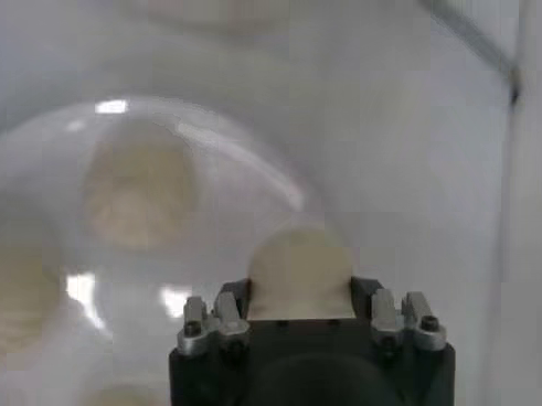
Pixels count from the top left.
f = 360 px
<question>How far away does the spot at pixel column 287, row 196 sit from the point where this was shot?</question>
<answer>31.2 cm</answer>
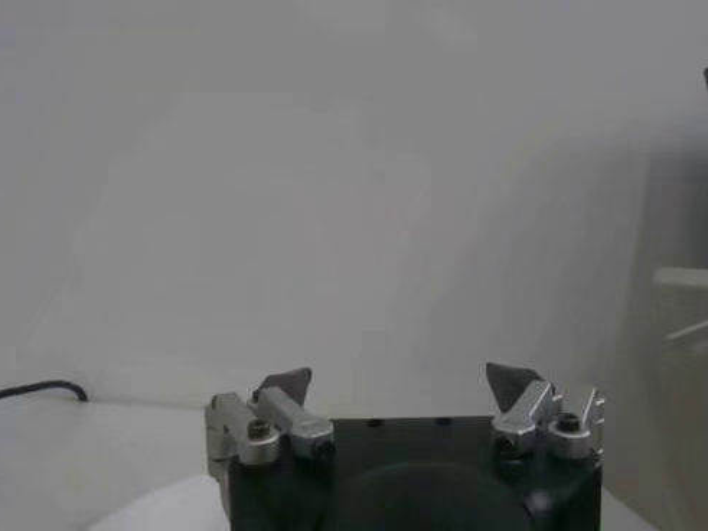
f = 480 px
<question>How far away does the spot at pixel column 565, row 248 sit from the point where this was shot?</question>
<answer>57.8 cm</answer>
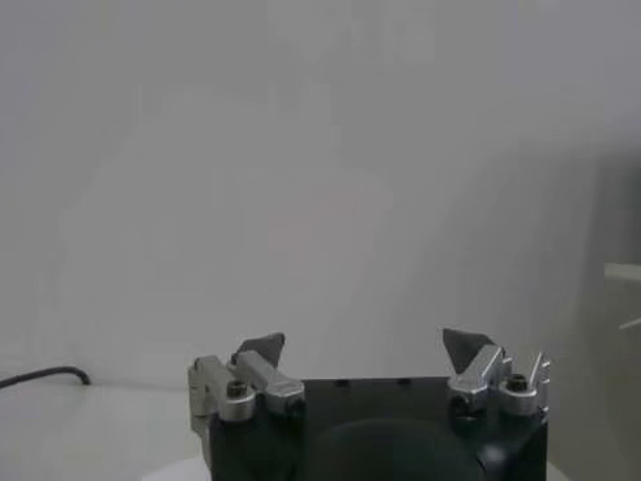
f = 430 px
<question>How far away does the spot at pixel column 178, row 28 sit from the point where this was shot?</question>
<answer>51.9 cm</answer>
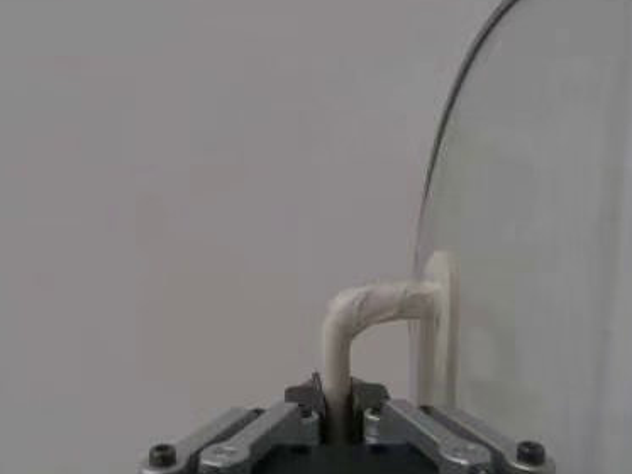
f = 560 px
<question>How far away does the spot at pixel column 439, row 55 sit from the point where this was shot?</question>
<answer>50.4 cm</answer>
